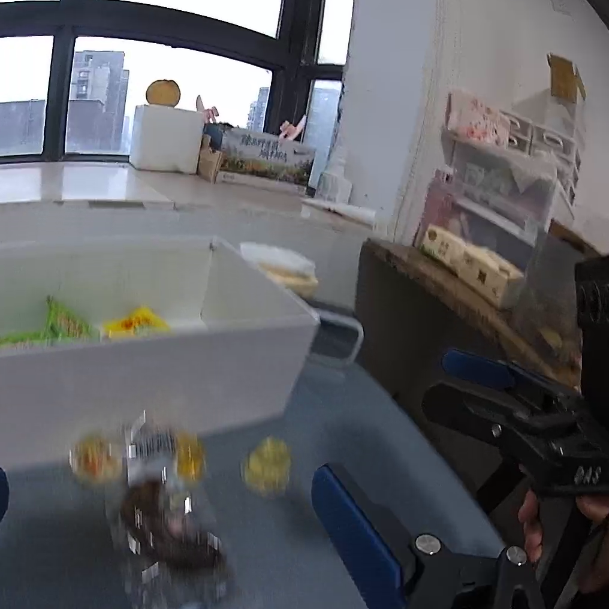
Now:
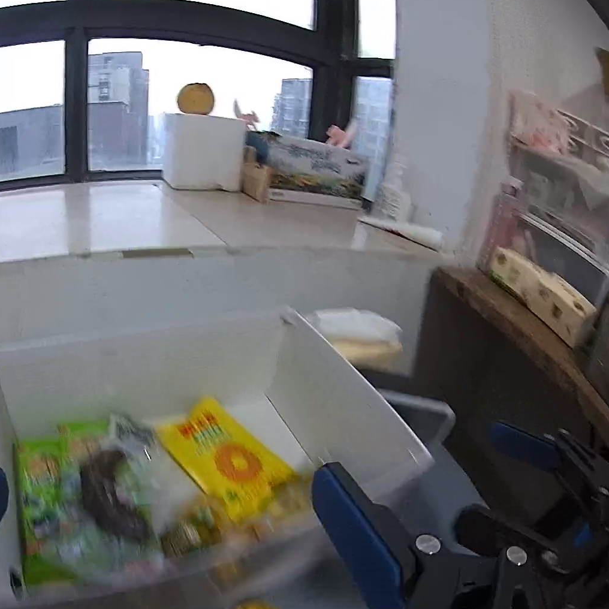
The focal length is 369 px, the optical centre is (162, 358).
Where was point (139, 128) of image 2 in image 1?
[113, 120]
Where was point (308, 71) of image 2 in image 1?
[269, 74]
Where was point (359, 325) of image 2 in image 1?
[278, 257]
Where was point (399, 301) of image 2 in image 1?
[331, 266]
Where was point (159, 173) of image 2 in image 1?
[127, 158]
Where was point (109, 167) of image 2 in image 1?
[83, 150]
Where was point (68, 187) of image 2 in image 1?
[44, 165]
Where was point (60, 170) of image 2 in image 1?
[38, 150]
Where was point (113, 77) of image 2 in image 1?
[92, 76]
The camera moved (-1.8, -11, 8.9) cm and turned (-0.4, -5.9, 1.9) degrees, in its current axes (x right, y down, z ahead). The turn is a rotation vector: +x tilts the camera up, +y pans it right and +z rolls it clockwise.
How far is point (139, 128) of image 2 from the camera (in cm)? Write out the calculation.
In image 1: (113, 120)
Lens distortion: too large to triangulate
Depth ≈ 84.1 cm
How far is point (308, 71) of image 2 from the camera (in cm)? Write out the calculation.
In image 1: (269, 74)
Lens distortion: too large to triangulate
Depth ≈ 79.1 cm
